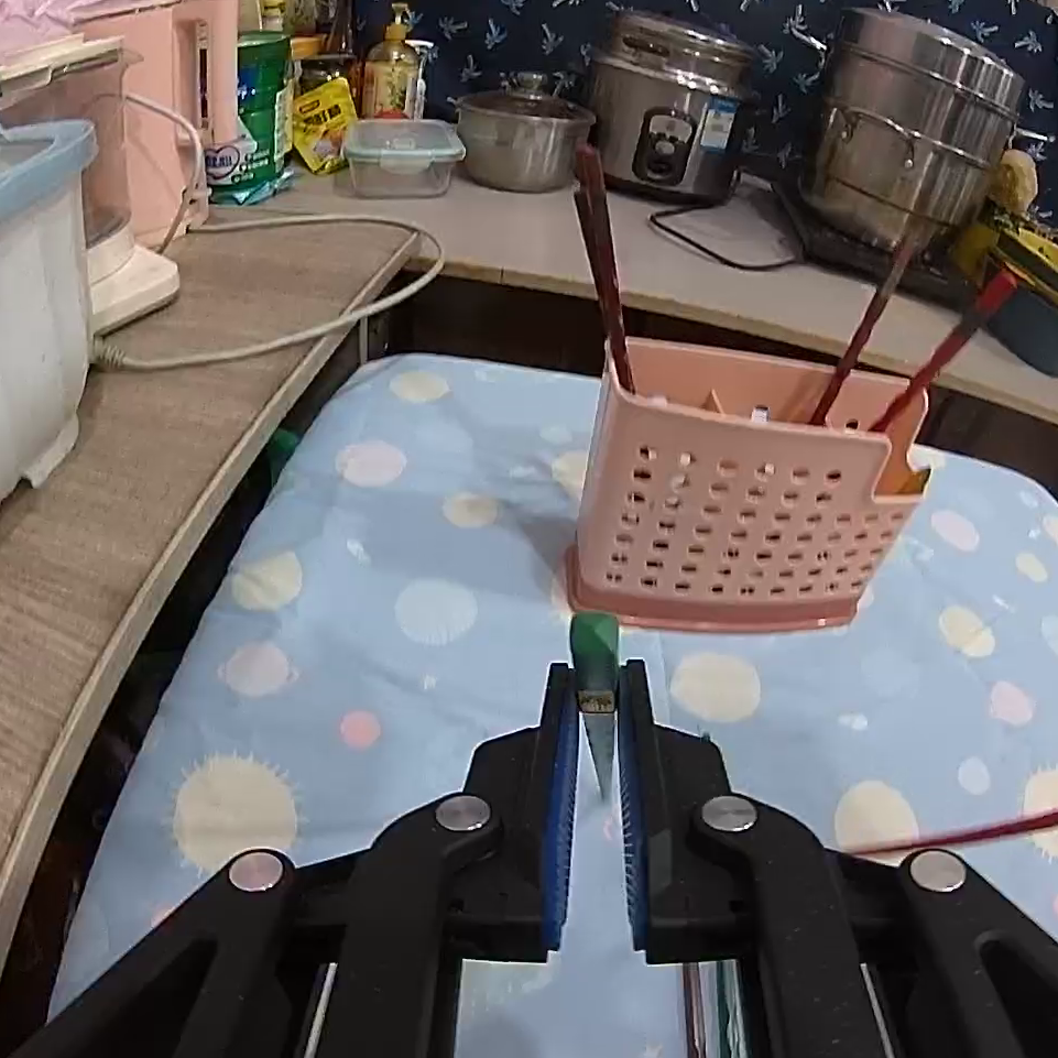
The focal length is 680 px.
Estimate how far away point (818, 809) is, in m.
0.309
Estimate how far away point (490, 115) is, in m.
0.749
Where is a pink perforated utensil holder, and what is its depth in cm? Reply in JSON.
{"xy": [726, 513], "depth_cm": 33.2}
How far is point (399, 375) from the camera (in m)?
0.535
